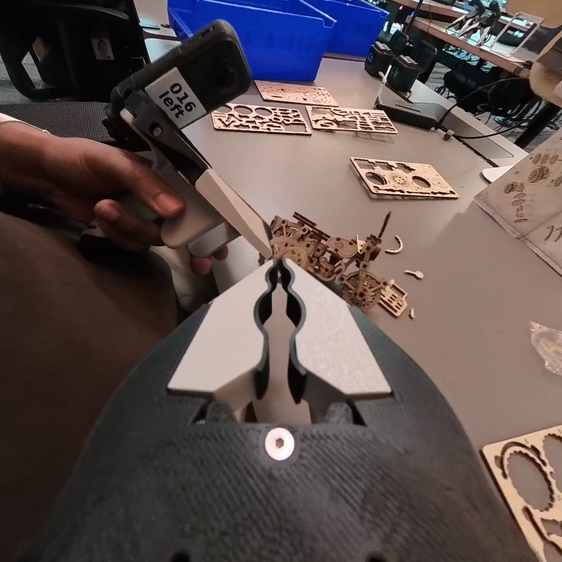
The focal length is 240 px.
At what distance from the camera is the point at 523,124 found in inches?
64.31

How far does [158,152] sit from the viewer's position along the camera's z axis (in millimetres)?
154

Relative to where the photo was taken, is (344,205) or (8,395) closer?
(8,395)

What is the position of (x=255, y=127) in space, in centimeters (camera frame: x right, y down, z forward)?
(-4.2, -25.6, 39.2)

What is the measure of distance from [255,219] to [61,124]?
0.321m

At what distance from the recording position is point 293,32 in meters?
0.463

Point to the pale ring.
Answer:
(293, 258)

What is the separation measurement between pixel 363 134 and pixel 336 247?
1.177 feet

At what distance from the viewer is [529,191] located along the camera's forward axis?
329 millimetres

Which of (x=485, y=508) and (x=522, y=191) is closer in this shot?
(x=485, y=508)

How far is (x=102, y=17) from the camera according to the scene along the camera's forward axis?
68.3cm

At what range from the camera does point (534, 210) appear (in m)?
0.329

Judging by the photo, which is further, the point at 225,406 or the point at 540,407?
the point at 540,407

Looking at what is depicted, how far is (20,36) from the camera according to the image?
0.739 metres

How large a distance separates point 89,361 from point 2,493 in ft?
0.185

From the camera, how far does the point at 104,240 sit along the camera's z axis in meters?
0.184

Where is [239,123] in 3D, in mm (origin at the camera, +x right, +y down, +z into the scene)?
(-68, -258, 386)

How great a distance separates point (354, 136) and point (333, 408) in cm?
50.1
